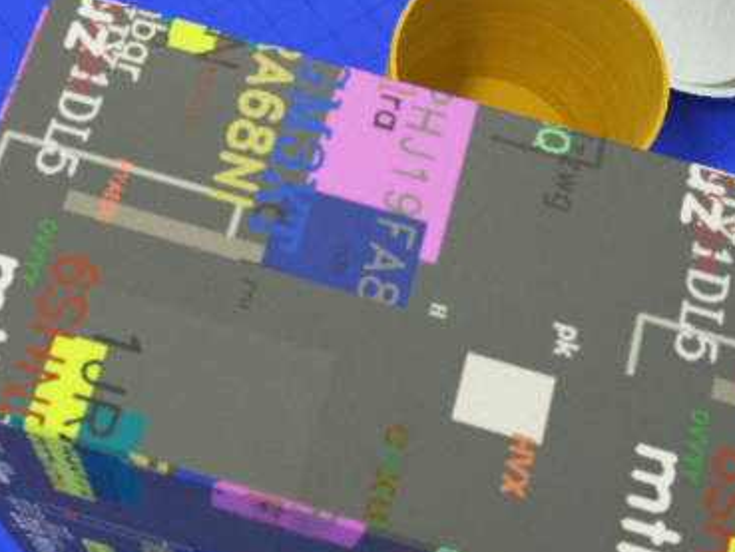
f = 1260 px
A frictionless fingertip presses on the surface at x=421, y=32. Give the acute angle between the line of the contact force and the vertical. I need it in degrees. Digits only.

87

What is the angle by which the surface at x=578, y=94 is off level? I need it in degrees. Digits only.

84

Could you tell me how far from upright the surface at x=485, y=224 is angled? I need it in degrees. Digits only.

90

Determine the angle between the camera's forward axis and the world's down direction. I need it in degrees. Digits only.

22

